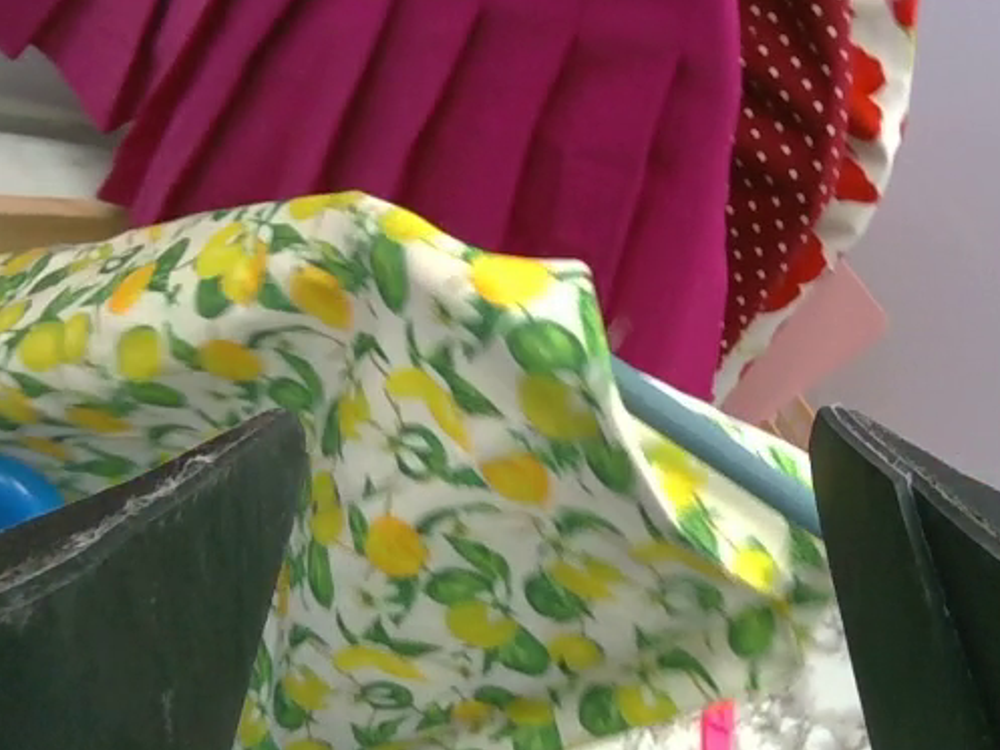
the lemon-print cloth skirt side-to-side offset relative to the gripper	Left by 1 centimeter
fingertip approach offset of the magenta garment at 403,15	29 centimeters
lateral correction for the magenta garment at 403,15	Left
